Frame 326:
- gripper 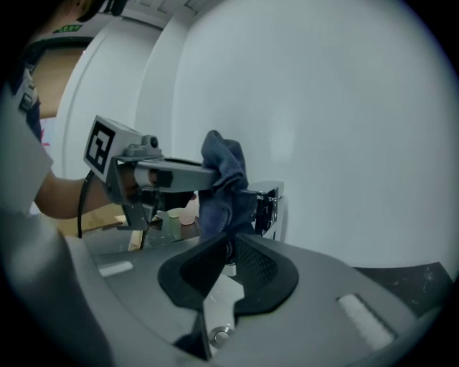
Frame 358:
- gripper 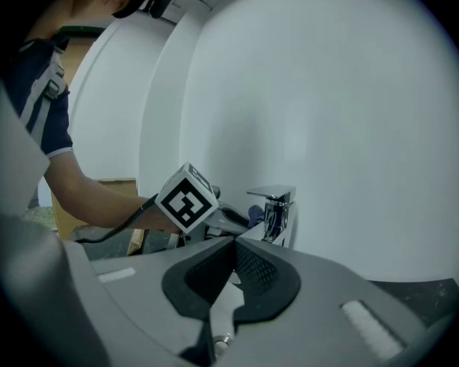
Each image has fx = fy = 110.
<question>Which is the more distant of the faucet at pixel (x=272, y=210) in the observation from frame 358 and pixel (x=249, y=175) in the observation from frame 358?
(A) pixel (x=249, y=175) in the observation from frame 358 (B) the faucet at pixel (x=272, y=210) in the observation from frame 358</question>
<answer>A</answer>
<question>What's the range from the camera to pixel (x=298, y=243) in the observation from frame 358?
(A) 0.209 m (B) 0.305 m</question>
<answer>A</answer>
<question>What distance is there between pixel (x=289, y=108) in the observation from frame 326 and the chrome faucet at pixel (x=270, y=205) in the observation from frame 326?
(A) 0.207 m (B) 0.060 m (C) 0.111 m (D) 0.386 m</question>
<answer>A</answer>
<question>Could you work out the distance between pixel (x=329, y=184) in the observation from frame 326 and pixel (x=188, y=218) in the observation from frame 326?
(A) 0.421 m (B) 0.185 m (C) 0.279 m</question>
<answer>A</answer>
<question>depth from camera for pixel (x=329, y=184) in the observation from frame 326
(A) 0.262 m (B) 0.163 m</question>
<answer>B</answer>
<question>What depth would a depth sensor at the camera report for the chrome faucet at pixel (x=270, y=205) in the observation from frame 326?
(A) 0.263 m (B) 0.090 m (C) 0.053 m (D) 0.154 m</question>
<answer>D</answer>
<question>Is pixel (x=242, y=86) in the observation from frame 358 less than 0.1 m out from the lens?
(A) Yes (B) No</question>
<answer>B</answer>
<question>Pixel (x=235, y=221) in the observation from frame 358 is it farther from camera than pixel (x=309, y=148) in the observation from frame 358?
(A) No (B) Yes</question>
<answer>B</answer>
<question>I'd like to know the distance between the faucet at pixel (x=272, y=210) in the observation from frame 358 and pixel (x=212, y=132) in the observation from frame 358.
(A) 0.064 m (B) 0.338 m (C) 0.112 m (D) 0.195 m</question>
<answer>B</answer>
